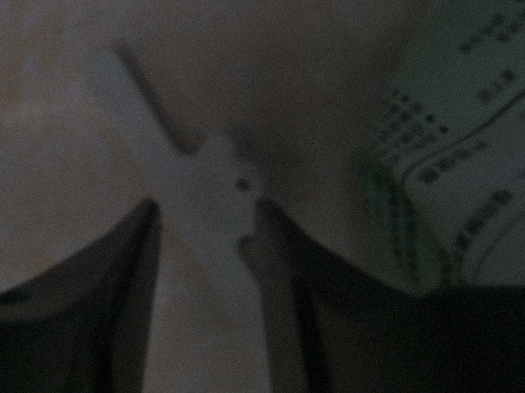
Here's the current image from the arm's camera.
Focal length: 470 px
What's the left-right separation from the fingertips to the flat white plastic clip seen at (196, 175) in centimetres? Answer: 0.6 cm to the left
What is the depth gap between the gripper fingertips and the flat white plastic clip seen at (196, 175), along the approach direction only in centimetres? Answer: ~3.1 cm
